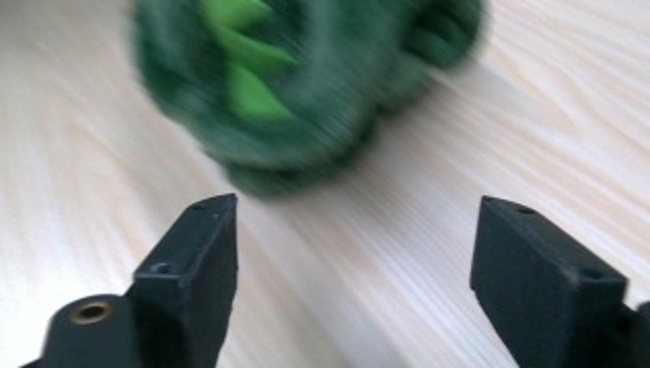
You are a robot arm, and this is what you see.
distance camera the spot at pixel [157, 83]
A rough figure will do.
Answer:
151 mm.
Along the optical axis, what's the offset from the spot at pixel [245, 309] to the spot at pixel [486, 97]? A rough figure will do.
Answer:
53 mm.
For this image, determine the depth of the spot at pixel [200, 138]. A rough figure will do.
Answer:
155 mm.
Which of the spot at pixel [492, 72] and the spot at pixel [480, 276] is the camera farther from?
Answer:
The spot at pixel [492, 72].
How far is the spot at pixel [54, 231] from where the picture was taken? A rough figure will do.
Answer:
172 mm.
Work out how far the spot at pixel [245, 309] is from the spot at pixel [54, 231]. A rough figure will do.
Answer:
86 mm.
